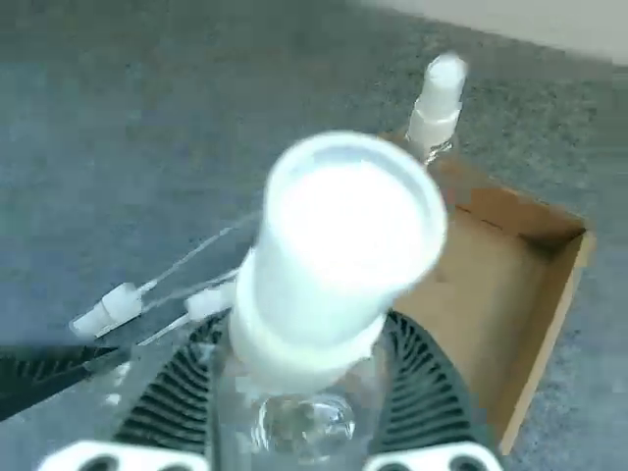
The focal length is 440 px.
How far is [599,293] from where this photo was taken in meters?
0.30

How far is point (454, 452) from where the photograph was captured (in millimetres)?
75

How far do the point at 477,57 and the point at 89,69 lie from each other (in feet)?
1.14

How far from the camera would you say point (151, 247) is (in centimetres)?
32.6

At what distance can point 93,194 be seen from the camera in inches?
13.72

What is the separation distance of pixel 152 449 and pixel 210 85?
366 mm

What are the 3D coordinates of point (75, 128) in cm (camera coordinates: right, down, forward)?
(-21.3, -9.2, 37.8)

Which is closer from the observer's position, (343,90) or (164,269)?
(164,269)

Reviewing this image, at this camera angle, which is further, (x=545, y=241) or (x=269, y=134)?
(x=269, y=134)

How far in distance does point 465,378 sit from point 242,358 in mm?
216

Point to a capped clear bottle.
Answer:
(338, 245)

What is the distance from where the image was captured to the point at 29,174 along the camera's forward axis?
360 mm

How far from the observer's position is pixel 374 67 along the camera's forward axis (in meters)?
0.39

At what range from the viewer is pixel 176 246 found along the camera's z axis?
12.84 inches

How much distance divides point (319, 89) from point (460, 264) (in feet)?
0.63

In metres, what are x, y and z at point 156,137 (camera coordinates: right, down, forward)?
(-0.141, -0.082, 0.369)

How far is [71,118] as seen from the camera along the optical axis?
0.38 m

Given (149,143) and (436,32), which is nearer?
(149,143)
